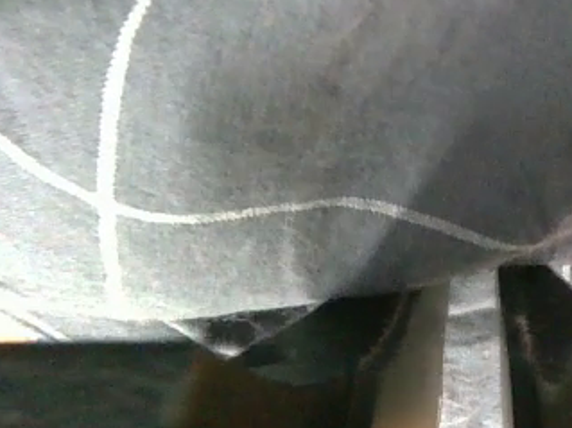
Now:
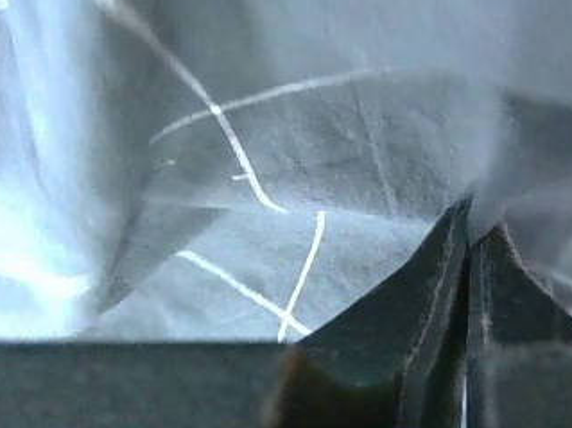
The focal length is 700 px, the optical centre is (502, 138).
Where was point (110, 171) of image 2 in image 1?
out of view
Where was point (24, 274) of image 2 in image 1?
out of view
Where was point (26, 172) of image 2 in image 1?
out of view
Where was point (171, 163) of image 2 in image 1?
out of view
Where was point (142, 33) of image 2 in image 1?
out of view
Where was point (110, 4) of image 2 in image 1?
out of view
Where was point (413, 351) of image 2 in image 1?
on the gripper
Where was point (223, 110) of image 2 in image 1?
out of view
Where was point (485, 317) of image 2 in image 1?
on the gripper
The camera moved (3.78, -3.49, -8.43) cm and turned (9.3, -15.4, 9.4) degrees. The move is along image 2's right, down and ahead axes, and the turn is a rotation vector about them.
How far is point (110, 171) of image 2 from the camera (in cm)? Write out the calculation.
Match in image 1: out of view, so can't triangulate
Estimated depth ≈ 18.1 cm
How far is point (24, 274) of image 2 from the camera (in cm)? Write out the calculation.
Match in image 1: out of view, so can't triangulate
Estimated depth ≈ 19.6 cm
